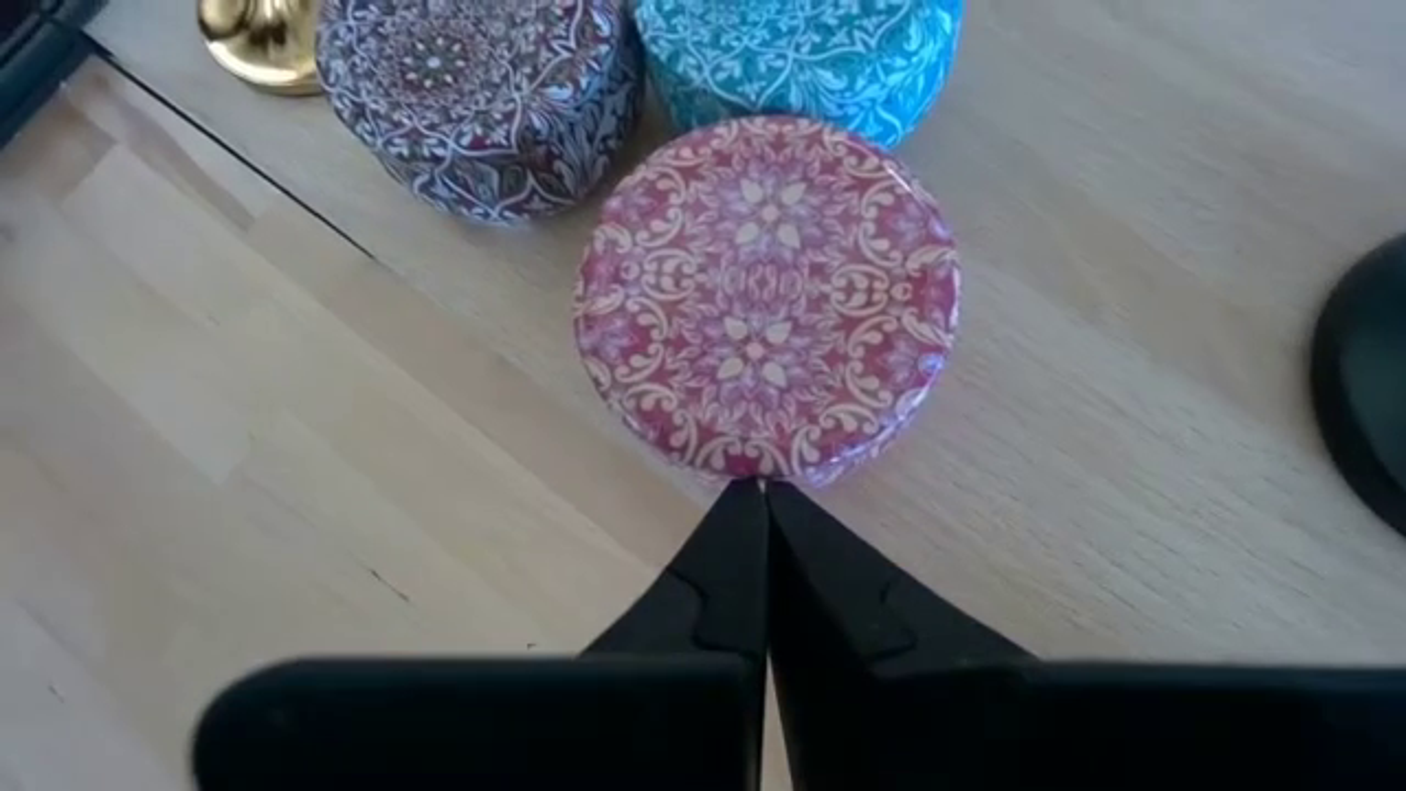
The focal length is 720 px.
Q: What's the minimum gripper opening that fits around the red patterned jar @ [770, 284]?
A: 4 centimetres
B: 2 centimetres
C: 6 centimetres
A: C: 6 centimetres
